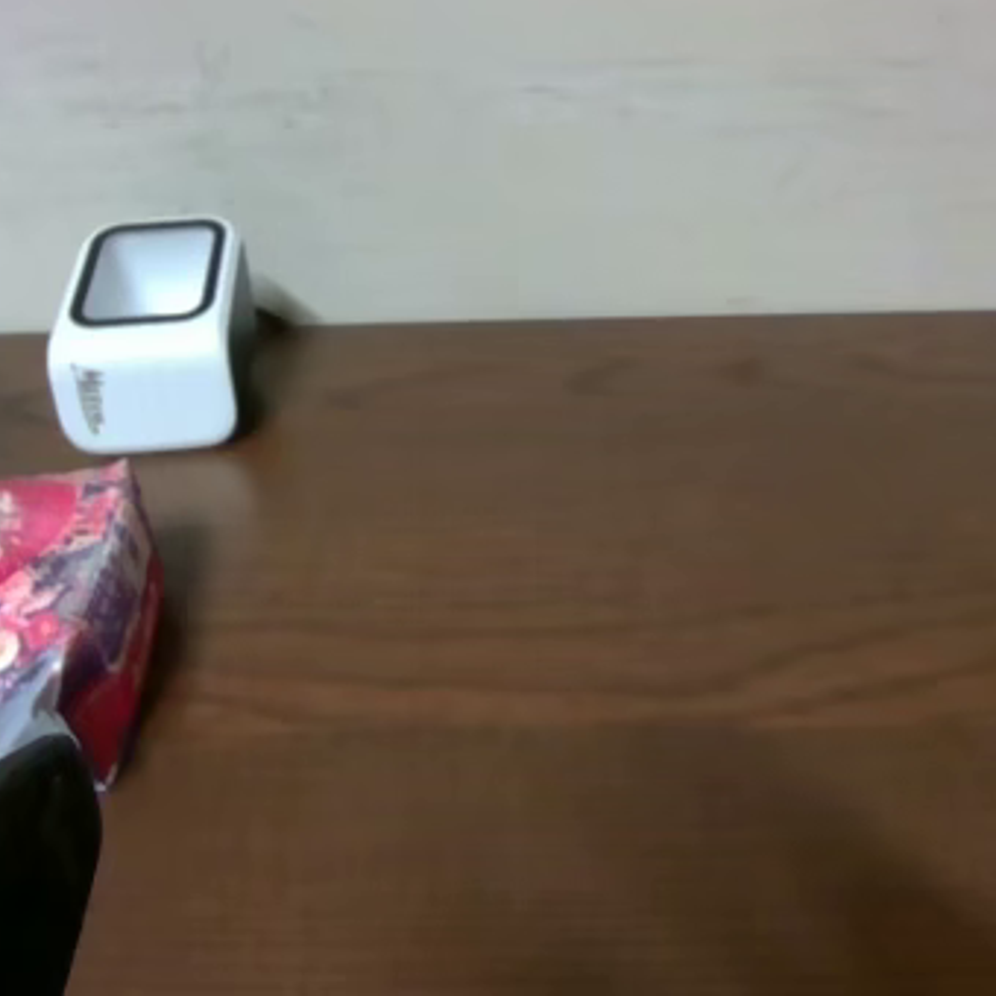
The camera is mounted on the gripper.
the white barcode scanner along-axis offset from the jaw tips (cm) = 38.0
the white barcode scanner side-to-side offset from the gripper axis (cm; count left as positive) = 19.8
